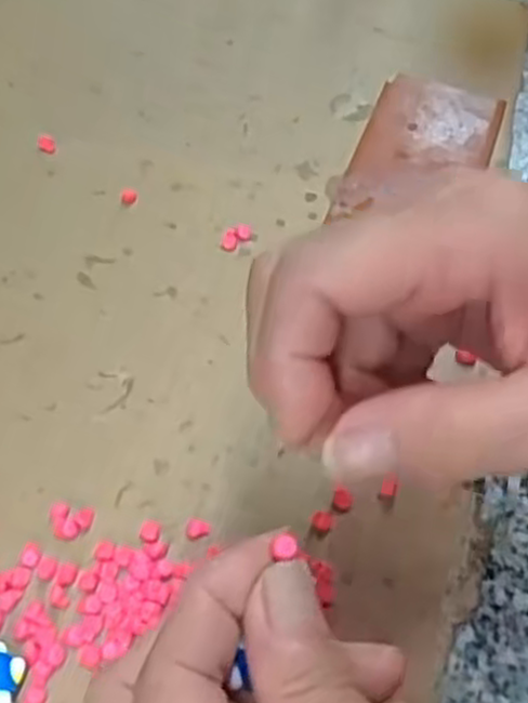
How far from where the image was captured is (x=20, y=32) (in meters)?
0.415

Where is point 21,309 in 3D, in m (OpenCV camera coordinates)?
(-0.097, -0.017, 0.328)

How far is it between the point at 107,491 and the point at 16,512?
0.101 ft

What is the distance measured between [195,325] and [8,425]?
3.08 inches

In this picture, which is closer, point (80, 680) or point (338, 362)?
point (338, 362)

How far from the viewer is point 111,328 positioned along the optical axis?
32.3cm

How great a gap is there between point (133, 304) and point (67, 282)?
3.0 cm

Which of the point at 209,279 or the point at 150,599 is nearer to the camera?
the point at 150,599

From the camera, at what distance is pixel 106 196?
0.358 m

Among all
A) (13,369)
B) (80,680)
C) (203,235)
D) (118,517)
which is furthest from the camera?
(203,235)

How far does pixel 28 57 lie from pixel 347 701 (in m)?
0.348

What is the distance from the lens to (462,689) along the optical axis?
260mm

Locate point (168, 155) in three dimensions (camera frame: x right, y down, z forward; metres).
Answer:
(-0.044, -0.091, 0.369)

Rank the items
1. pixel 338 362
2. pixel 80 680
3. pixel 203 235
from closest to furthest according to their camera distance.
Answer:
pixel 338 362, pixel 80 680, pixel 203 235

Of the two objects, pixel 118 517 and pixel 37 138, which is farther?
pixel 37 138

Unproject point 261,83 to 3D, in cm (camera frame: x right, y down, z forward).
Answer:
(-0.1, -13.2, 39.0)

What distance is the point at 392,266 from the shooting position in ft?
0.562

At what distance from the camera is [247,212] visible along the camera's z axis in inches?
13.72

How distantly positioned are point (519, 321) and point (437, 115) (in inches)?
8.42

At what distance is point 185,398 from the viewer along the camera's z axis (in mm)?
307

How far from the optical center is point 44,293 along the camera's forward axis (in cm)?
33.2

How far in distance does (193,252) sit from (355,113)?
0.110 m

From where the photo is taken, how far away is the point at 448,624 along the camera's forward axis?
0.880 feet
